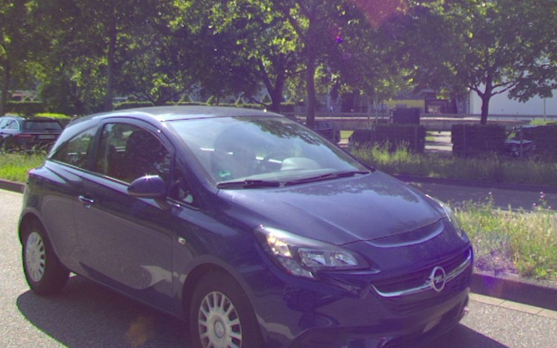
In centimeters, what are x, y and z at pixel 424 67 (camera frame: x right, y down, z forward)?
(769, -534, 3083)

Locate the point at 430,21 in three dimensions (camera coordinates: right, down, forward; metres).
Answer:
(4.47, -4.32, 17.11)

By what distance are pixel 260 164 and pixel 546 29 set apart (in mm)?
20061

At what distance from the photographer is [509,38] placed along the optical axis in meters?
27.9

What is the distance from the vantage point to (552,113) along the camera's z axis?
235 feet

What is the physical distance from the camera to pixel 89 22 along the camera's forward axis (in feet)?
89.1

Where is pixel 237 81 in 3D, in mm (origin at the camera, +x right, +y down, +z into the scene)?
(-2144, -4845, 33128)

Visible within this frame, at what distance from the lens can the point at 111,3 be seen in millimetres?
28108

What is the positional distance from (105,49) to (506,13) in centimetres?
1987

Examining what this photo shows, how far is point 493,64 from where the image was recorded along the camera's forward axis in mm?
26748

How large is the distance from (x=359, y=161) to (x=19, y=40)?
3881 centimetres

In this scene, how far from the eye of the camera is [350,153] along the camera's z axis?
4550 millimetres

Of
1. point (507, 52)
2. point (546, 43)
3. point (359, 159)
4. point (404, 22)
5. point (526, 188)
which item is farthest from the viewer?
point (546, 43)

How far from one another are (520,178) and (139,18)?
1952cm

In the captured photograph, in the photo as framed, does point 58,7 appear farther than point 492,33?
Yes

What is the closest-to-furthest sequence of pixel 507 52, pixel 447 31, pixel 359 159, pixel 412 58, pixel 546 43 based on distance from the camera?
pixel 359 159 → pixel 447 31 → pixel 507 52 → pixel 546 43 → pixel 412 58

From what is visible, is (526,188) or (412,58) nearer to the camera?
(526,188)

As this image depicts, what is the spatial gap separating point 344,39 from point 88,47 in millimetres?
13416

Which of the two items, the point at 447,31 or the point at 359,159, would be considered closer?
the point at 359,159

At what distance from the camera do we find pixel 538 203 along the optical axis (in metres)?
10.6

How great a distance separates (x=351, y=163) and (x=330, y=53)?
29.5 meters

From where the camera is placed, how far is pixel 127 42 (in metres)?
33.4

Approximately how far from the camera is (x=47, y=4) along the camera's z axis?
2630 centimetres
